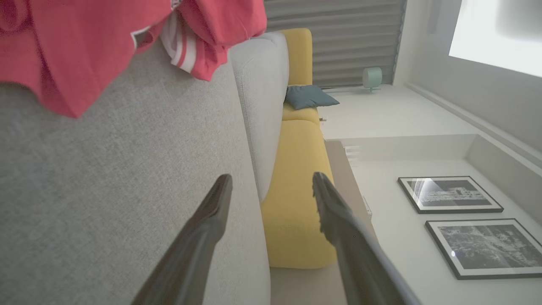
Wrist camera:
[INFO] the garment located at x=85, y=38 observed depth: 9.2 centimeters
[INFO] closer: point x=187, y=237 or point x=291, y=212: Point x=187, y=237
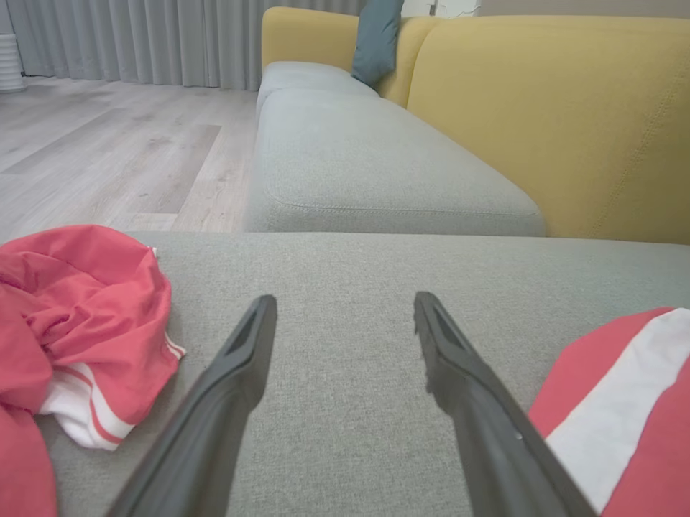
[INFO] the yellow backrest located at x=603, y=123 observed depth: 61.3 centimeters
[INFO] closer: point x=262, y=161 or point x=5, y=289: Point x=5, y=289
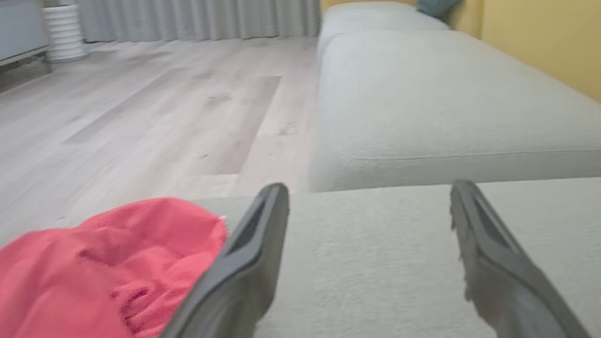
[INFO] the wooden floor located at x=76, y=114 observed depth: 201.2 centimeters
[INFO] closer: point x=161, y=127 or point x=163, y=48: Point x=161, y=127
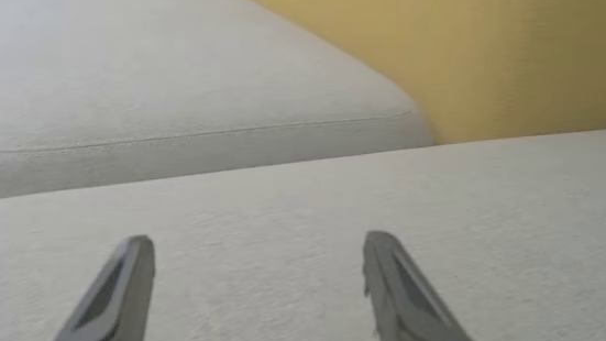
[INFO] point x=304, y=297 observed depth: 25.5 centimeters
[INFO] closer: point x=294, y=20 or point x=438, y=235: Point x=438, y=235
